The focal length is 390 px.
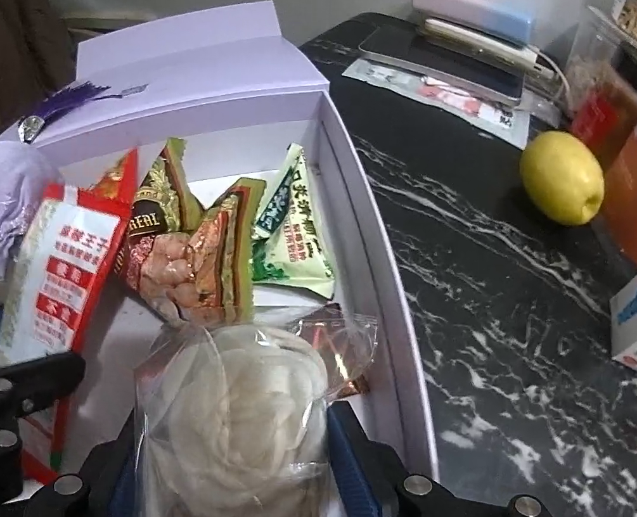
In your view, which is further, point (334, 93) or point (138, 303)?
point (334, 93)

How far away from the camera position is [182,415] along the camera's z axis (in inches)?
3.50

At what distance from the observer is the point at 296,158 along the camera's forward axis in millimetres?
184

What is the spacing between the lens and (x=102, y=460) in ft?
0.230

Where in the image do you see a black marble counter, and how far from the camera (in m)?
(506,330), 0.181 m

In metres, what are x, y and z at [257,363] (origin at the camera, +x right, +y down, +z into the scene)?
(-0.015, 0.027, 0.095)

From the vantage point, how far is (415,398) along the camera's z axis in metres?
0.112

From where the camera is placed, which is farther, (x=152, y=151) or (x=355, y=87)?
(x=355, y=87)

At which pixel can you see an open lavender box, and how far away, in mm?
(384, 265), 136 mm

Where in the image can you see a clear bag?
[244,418]

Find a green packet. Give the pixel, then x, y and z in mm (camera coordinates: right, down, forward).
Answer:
(288,234), at (-13, -10, 171)

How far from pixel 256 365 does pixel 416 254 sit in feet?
0.430

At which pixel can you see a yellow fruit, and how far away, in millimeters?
(562, 177), 190 millimeters

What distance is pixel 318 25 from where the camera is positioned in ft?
1.497

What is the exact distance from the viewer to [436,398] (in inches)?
6.38

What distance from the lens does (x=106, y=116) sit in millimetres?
174

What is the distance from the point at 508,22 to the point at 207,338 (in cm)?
35.7

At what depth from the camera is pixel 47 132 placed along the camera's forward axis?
0.560ft

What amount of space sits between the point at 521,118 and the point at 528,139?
25 millimetres

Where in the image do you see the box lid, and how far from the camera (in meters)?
(187, 43), 0.339 meters

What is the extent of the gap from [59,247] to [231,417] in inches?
4.04

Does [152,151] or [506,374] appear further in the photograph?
[152,151]

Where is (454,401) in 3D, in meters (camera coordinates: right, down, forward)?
(0.064, 0.062, 0.162)
